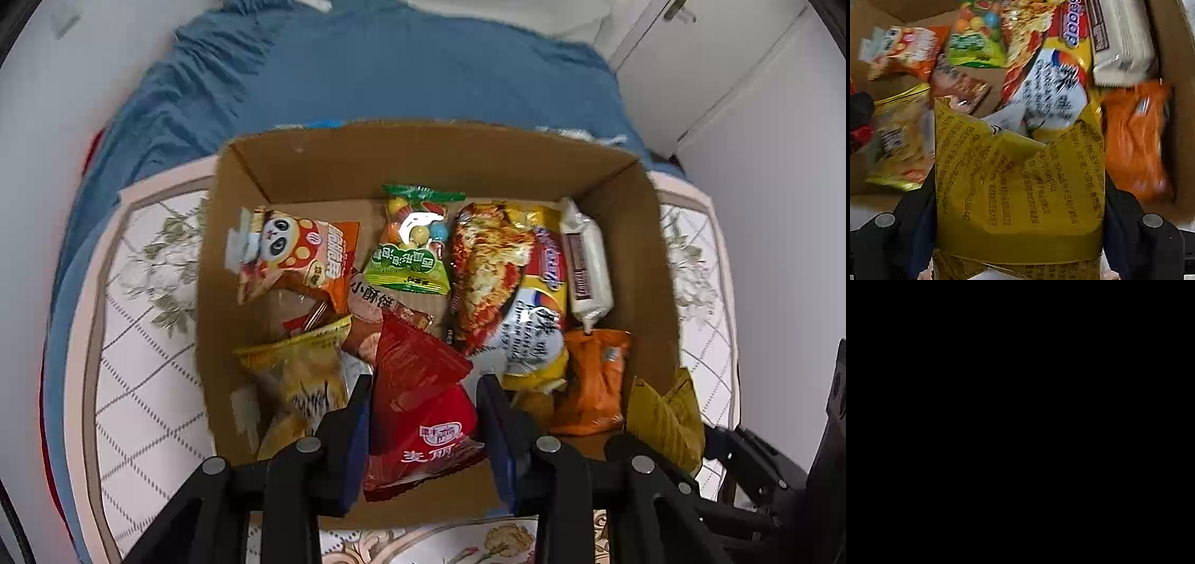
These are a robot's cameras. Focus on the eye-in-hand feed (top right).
measured depth of the yellow packet seen at column 1018, row 194: 10 cm
spatial distance the point at column 977, row 233 to the yellow packet seen at column 1018, row 194: 2 cm
the point at column 977, row 233 vs the point at column 991, row 69 farther: The point at column 991, row 69
nearest pick (the point at column 1108, row 167, the point at column 1033, row 207): The point at column 1033, row 207
